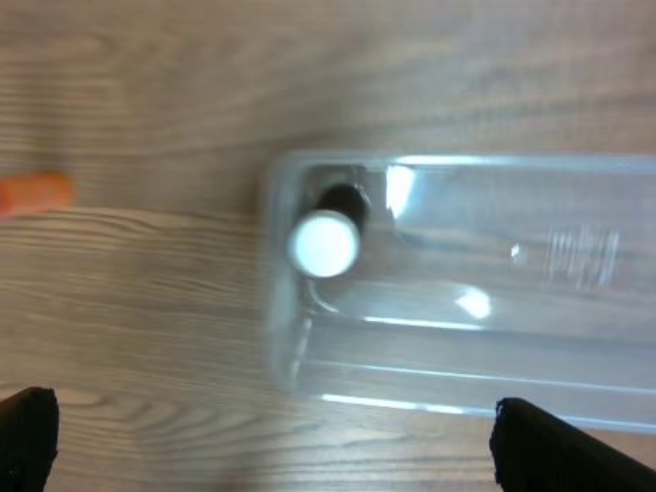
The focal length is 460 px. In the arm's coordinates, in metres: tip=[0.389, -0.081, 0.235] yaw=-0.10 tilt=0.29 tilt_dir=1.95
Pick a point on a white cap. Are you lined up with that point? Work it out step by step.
White cap: pixel (323, 246)
Going straight down, the gripper lands at: (308, 272)
Error right in the image ≈ 0.007 m
Error up in the image ≈ 0.013 m
Image right, in the arm's axes = (cos(yaw), sin(yaw)) = (cos(-0.10), sin(-0.10)) = (0.995, -0.100)
Image up, in the arm's axes = (-sin(yaw), cos(yaw)) = (0.100, 0.995)
Move = error right × image right + error up × image up = 0.007 × (0.995, -0.100) + 0.013 × (0.100, 0.995) = (0.008, 0.012) m
Goal = tip + move = (0.389, -0.081) + (0.008, 0.012) = (0.397, -0.069) m
Length of the move = √(0.008² + 0.012²) = 0.014 m
Lined up (within 0.02 m)? 0.014 < 0.02, so yes
